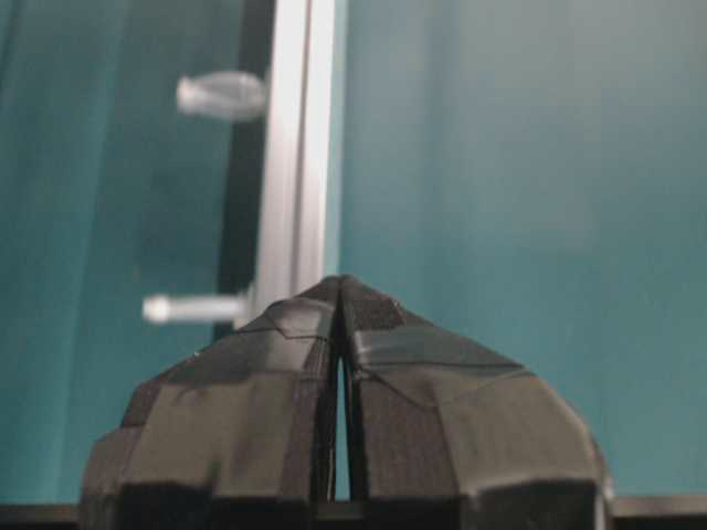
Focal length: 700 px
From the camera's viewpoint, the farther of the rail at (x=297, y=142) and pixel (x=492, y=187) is pixel (x=492, y=187).
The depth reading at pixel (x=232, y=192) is 39 centimetres.
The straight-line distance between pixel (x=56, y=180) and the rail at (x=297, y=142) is 14 centimetres.
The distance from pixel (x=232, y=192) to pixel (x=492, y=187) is 15 centimetres.
